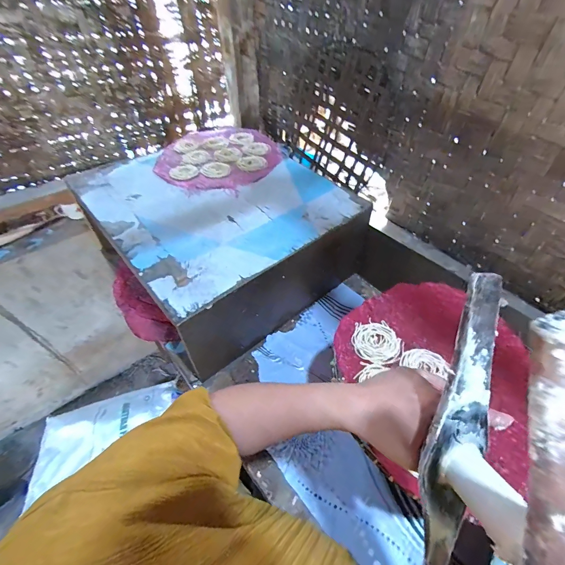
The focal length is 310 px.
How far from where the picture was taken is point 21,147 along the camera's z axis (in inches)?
34.11

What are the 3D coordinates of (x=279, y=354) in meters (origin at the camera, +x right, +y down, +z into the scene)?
(-0.007, 0.170, 0.725)

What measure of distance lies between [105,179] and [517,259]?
99.5 centimetres

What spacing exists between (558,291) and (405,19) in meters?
0.67

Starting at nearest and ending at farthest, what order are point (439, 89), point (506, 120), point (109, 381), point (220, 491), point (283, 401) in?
point (220, 491)
point (283, 401)
point (506, 120)
point (439, 89)
point (109, 381)

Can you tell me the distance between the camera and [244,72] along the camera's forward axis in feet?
3.41

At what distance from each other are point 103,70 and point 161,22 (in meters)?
0.22

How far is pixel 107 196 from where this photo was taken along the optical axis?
715mm

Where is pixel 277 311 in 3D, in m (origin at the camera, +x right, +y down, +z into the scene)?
(-0.013, 0.071, 0.758)

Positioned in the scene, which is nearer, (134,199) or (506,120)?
(506,120)

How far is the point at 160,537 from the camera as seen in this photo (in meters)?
0.20

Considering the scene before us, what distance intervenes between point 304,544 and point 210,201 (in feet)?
2.18

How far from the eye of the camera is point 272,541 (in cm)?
26.6

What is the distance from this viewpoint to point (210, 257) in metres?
0.61

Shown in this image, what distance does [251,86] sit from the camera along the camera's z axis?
108.0cm

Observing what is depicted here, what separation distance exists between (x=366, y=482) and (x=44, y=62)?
47.59 inches

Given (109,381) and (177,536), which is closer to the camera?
(177,536)

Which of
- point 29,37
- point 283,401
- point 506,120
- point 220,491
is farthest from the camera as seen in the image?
point 29,37

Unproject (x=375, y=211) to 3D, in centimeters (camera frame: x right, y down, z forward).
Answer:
(30.7, -23.5, 101.0)

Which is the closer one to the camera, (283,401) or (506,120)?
(283,401)

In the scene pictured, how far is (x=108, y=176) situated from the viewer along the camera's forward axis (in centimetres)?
76.8

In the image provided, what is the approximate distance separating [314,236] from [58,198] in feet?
2.62

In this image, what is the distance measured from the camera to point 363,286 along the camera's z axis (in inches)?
34.82
